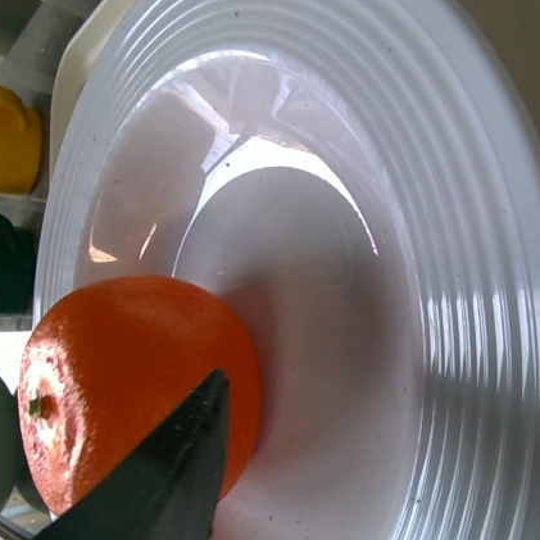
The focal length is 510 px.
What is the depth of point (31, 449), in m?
0.137
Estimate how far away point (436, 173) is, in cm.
9.1
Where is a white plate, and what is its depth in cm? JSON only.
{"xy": [300, 139], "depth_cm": 14.2}
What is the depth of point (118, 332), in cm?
12.9
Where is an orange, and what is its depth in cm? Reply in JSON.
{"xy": [123, 346], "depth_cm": 12.7}
